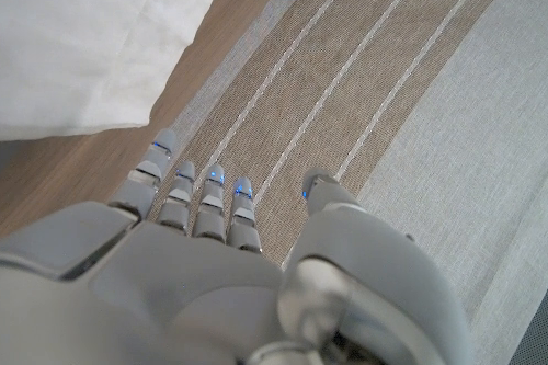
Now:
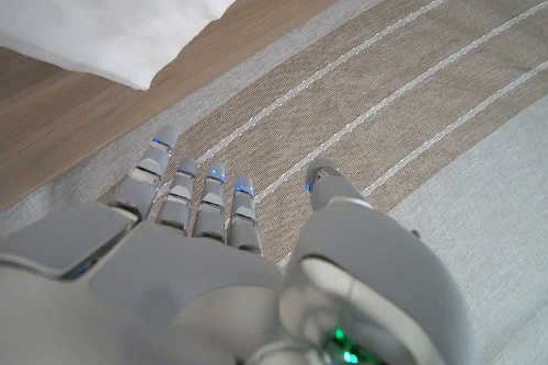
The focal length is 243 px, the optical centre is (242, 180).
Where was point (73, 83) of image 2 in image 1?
[92, 142]
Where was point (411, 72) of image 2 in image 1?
[368, 22]
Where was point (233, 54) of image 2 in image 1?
[208, 64]
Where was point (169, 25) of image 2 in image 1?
[155, 66]
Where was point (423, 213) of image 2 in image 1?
[414, 144]
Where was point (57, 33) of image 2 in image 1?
[80, 110]
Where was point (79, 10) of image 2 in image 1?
[91, 85]
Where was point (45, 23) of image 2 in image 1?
[71, 106]
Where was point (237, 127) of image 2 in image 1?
[230, 127]
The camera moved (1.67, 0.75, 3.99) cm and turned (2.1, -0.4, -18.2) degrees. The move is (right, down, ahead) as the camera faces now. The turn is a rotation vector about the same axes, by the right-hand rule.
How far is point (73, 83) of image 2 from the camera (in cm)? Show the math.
In image 1: (92, 142)
Lens distortion: small, but non-square pixels can throw off triangulation
Depth ≈ 23.4 cm
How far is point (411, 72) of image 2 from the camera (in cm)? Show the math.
In image 1: (368, 22)
Lens distortion: small, but non-square pixels can throw off triangulation
Depth ≈ 48.2 cm
